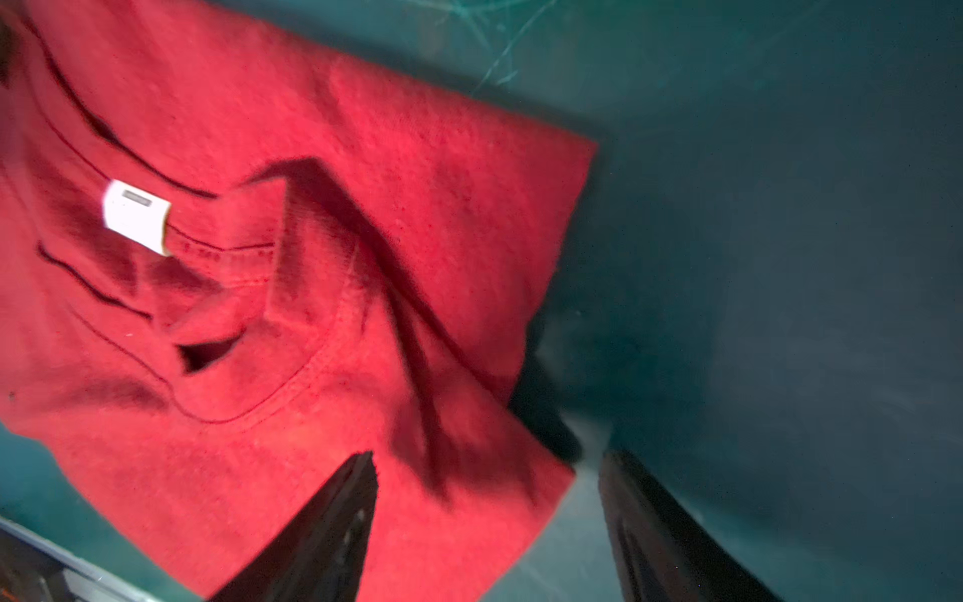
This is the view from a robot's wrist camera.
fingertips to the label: 149 mm
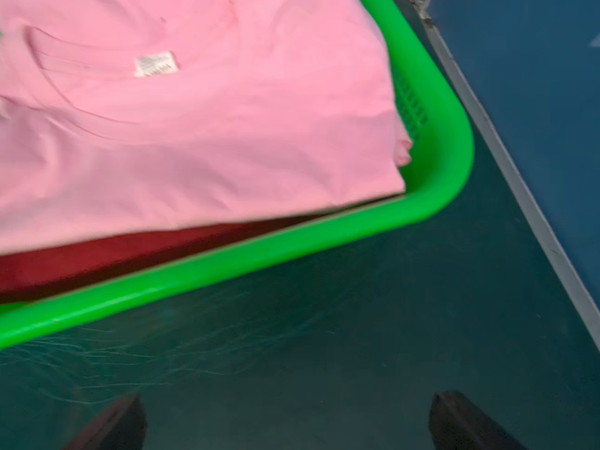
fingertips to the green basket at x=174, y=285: 111 mm
